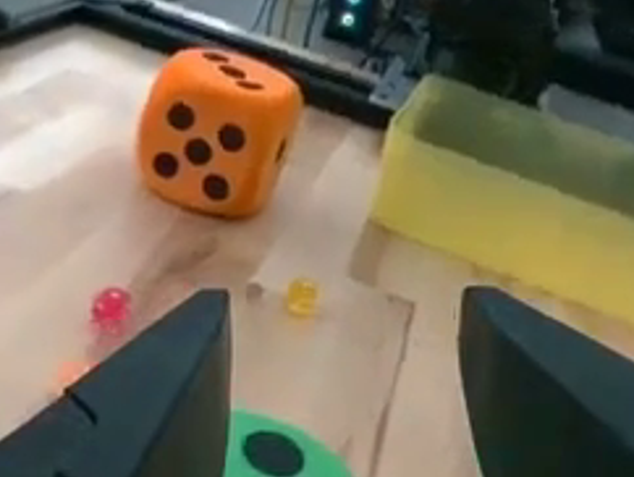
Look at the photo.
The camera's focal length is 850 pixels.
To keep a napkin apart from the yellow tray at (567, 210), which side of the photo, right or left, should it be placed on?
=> Left.
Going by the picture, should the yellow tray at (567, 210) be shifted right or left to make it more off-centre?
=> Right.
